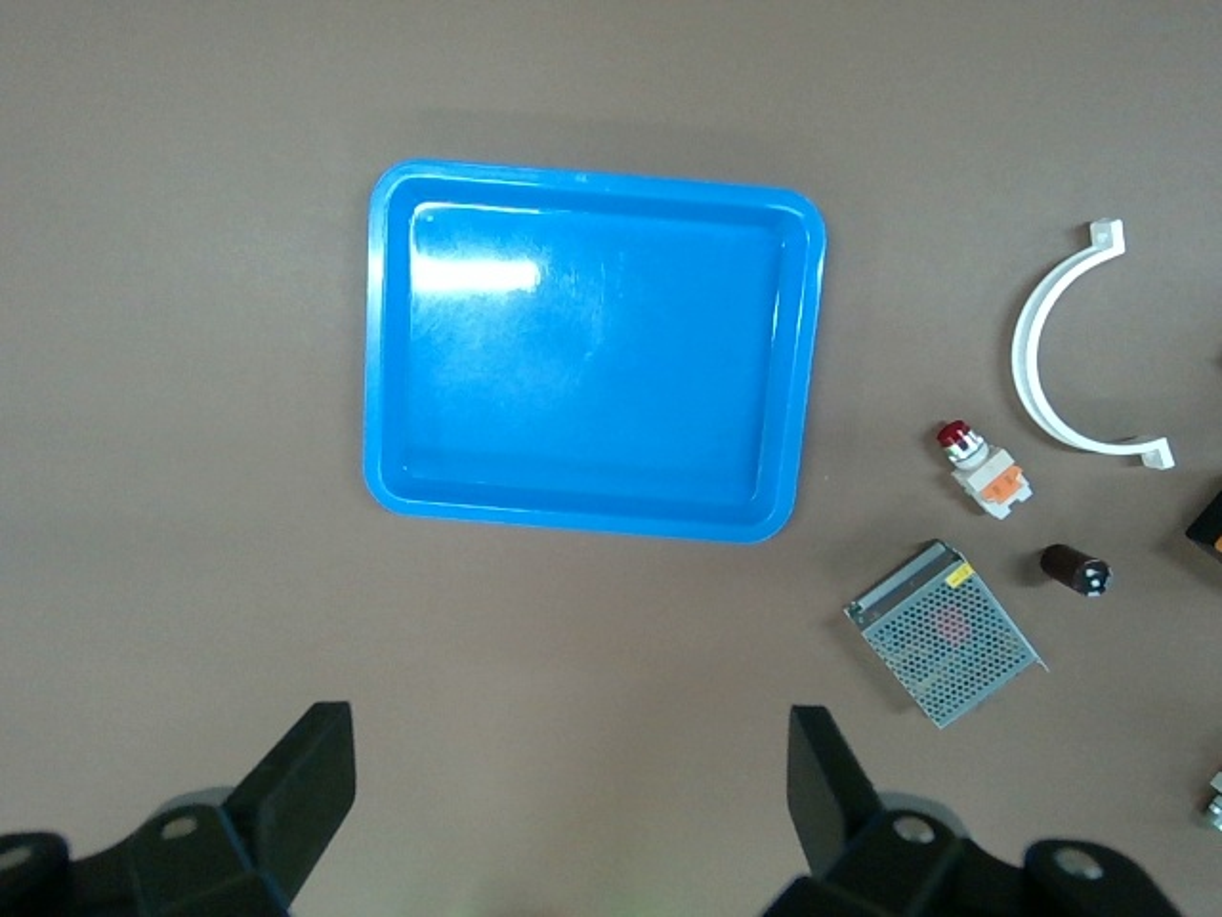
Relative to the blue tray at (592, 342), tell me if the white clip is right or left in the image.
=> right
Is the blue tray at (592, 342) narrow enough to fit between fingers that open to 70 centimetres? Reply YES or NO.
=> YES
